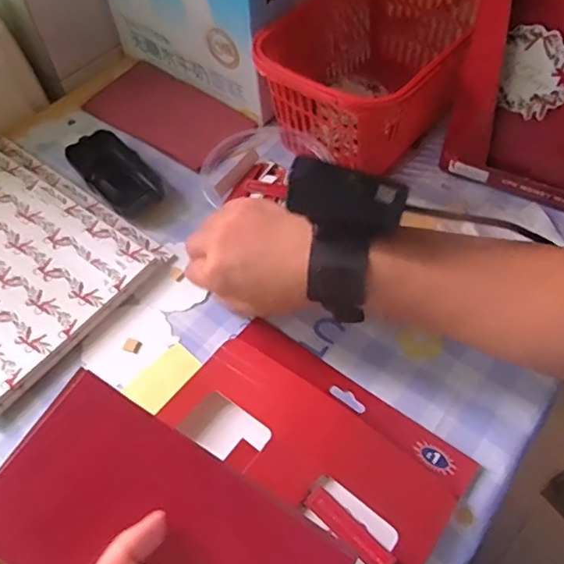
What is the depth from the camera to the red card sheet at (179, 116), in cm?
59.4
